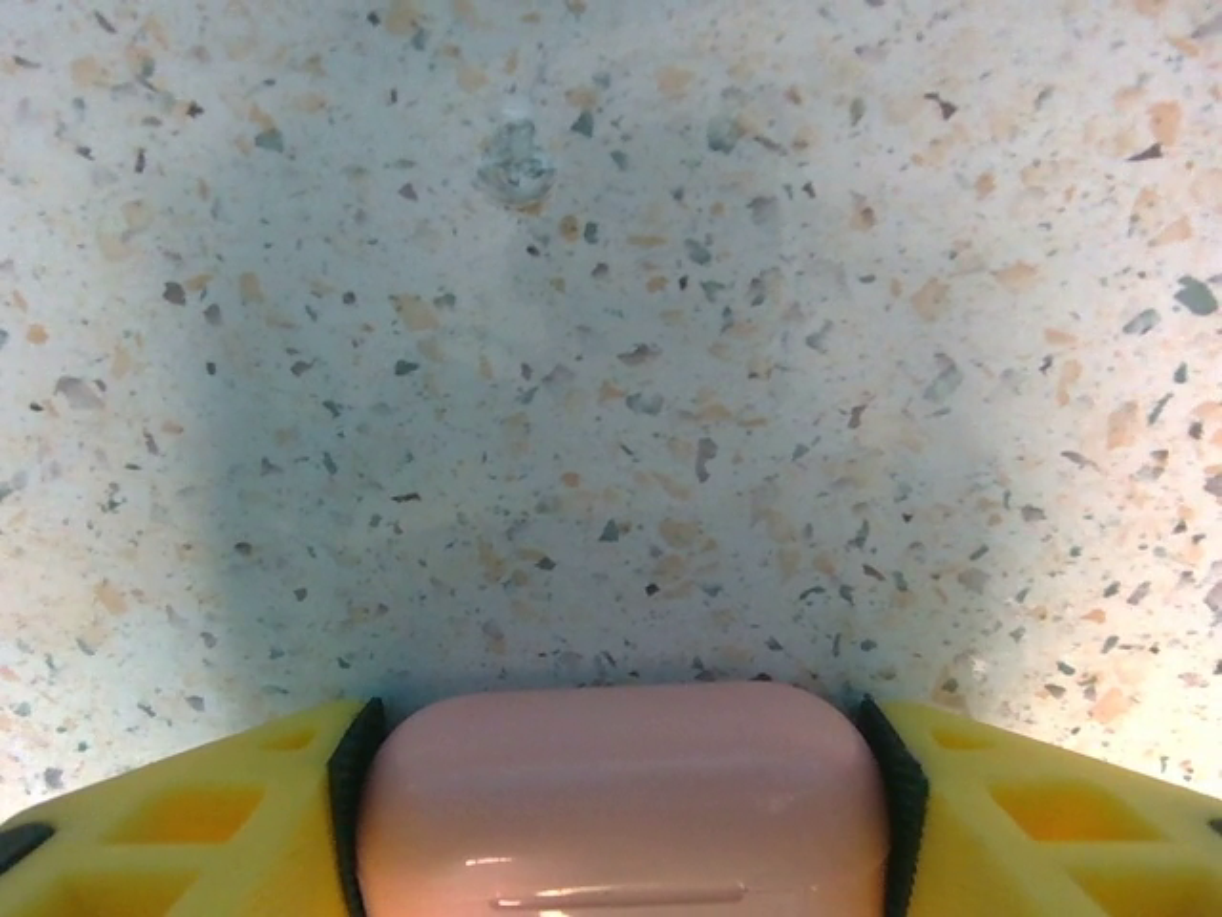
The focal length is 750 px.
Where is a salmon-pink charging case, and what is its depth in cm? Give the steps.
Location: (680, 801)
Endpoints: (363, 799), (883, 799)
Size in pixels = 883 - 363 = 520 px
Actual size ≈ 5.4 cm
Depth = focal length × actual size / size in pixels = 750 × 5.4 / 520 = 7.8 cm
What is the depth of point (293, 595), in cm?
9.1
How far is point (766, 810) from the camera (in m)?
0.07
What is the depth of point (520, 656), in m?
0.09
